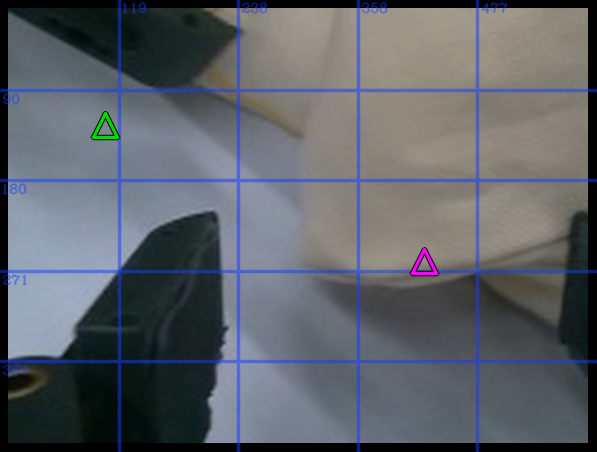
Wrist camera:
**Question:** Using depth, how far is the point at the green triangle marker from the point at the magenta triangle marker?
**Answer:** ~9.0 centimetres

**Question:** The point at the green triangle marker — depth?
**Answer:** ~15.9 centimetres

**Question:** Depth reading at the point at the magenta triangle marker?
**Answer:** ~11.4 centimetres

